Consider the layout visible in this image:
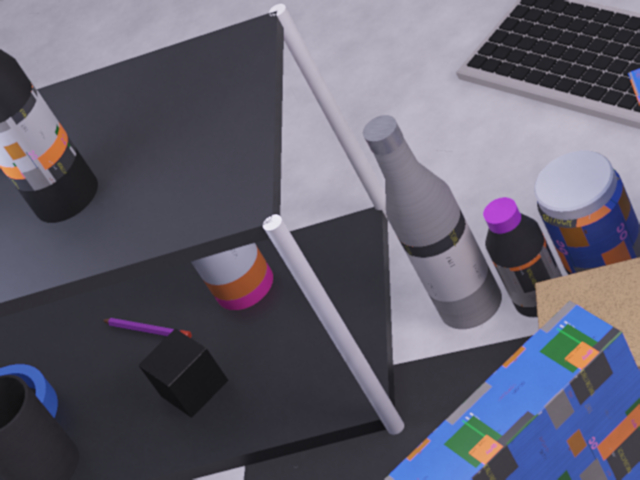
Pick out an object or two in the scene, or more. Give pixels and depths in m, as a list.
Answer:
- cube [183,372]: 1.670 m
- pencil [142,327]: 1.795 m

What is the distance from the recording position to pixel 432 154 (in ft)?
6.021

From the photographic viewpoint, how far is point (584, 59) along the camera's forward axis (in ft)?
5.956

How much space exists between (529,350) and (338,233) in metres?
0.579

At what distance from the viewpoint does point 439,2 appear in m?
1.995

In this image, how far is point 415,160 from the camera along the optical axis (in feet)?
5.088

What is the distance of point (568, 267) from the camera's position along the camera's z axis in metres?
1.630

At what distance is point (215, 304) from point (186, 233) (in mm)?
328

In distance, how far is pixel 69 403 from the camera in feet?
5.822

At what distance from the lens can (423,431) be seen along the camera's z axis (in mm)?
1599

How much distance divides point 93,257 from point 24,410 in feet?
0.729

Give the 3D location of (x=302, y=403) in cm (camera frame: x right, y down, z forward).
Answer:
(-1.6, 14.6, 165.5)

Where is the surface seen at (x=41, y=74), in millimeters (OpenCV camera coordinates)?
(-332, -197, 2203)

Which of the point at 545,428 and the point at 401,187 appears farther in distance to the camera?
the point at 401,187

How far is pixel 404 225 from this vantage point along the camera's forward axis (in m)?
1.571

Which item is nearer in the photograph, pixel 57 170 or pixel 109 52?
pixel 57 170

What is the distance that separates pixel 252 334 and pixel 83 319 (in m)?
0.205

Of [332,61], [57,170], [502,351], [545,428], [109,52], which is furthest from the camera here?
[109,52]
